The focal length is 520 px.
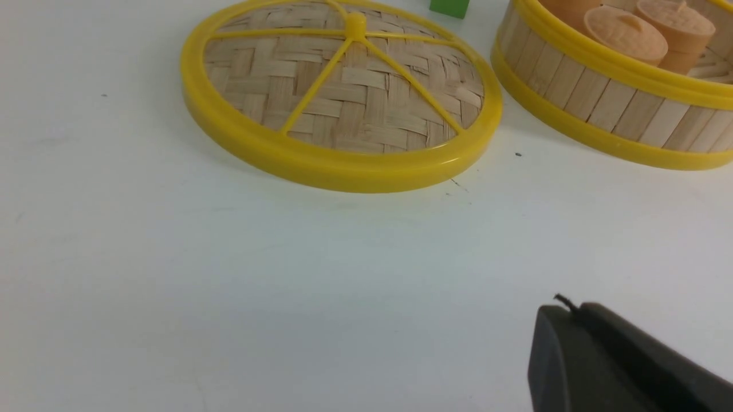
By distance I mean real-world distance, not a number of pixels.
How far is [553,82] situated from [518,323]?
204mm

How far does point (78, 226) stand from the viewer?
25.2 centimetres

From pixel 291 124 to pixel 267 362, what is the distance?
0.474 feet

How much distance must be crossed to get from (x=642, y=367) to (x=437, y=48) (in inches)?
12.98

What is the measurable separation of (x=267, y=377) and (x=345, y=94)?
0.600 ft

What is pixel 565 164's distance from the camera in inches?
14.15

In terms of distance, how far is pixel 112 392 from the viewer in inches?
7.83

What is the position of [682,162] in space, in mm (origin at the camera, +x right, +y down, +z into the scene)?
(225, -36, 374)

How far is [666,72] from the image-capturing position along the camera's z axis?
13.19 inches

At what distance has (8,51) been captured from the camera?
34.2 centimetres

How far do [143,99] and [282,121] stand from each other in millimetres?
97

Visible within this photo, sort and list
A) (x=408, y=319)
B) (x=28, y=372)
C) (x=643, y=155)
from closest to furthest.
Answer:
(x=28, y=372)
(x=408, y=319)
(x=643, y=155)

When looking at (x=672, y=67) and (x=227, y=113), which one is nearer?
(x=227, y=113)

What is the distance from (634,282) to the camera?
289 mm

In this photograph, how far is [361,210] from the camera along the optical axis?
0.960 ft

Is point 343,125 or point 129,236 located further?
point 343,125

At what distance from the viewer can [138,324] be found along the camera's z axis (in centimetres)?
22.0

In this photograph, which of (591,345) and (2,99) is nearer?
(591,345)

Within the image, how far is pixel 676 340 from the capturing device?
0.264 m

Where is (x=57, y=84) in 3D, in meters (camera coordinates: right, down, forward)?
(-0.196, -0.081, 0.327)

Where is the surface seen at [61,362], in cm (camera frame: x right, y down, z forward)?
(-12.0, 5.9, 20.3)

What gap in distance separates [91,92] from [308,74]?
5.38 inches

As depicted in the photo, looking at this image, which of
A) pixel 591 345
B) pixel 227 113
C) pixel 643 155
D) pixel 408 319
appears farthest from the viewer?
pixel 643 155
